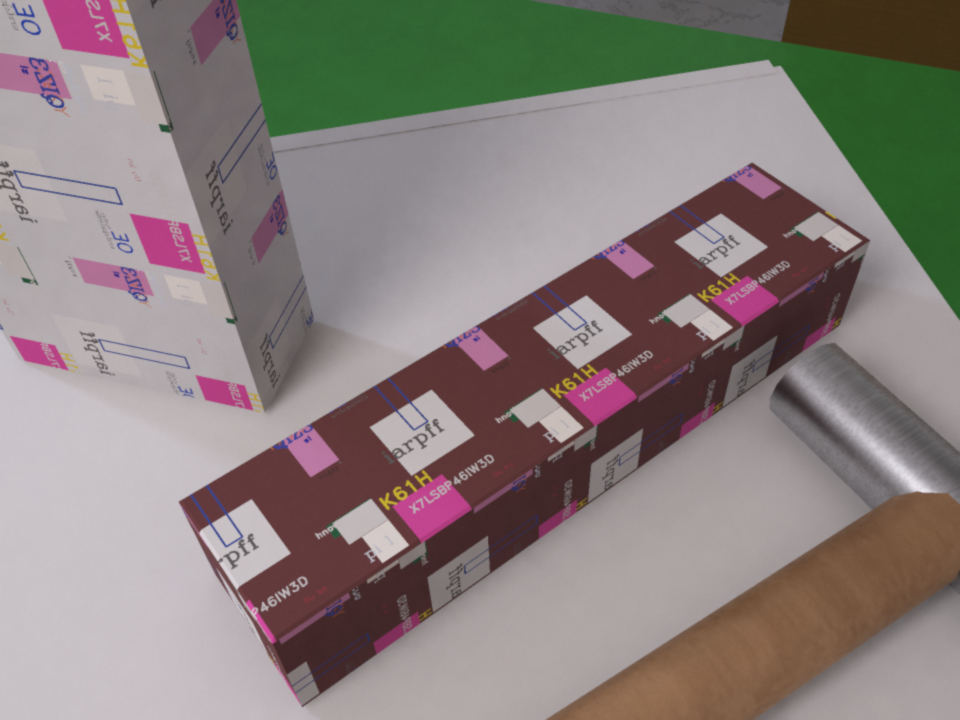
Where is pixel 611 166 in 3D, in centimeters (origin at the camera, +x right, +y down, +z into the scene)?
(4.9, -7.3, 37.4)

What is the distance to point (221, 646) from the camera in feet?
0.844

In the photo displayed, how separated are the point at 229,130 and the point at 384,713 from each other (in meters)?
0.150

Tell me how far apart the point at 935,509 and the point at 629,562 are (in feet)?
0.255

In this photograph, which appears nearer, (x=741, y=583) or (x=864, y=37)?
(x=741, y=583)

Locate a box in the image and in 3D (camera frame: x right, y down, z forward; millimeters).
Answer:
[517, 424], at (9, 16, 251)

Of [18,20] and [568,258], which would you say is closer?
[18,20]

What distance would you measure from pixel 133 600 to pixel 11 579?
1.41 inches

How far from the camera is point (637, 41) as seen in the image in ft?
3.584

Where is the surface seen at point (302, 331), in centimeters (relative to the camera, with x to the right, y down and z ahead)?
(-5.7, -0.9, 32.1)

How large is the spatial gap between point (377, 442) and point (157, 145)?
8.7cm

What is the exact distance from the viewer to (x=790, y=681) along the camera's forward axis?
0.227 meters

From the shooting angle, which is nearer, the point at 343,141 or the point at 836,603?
the point at 836,603

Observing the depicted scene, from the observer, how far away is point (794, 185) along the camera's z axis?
0.363 meters

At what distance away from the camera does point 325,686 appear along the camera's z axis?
246 millimetres

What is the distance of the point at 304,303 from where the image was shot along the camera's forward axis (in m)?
0.318

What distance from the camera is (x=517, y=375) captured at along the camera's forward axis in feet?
0.857

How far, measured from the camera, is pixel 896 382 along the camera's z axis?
30.4 cm
